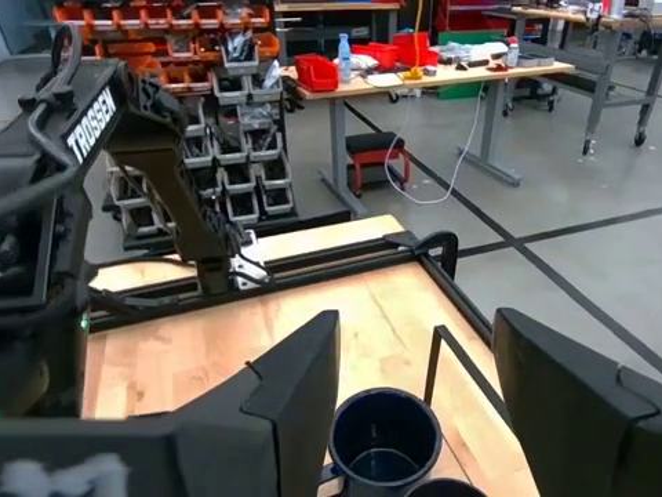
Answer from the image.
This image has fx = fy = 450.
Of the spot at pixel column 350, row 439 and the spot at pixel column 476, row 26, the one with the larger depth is the spot at pixel column 476, row 26.
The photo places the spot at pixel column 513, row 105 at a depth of four hundred forty-nine centimetres.
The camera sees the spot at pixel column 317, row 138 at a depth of three hundred seventy centimetres.
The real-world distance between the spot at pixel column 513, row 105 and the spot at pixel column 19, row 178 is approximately four hundred ninety-six centimetres.
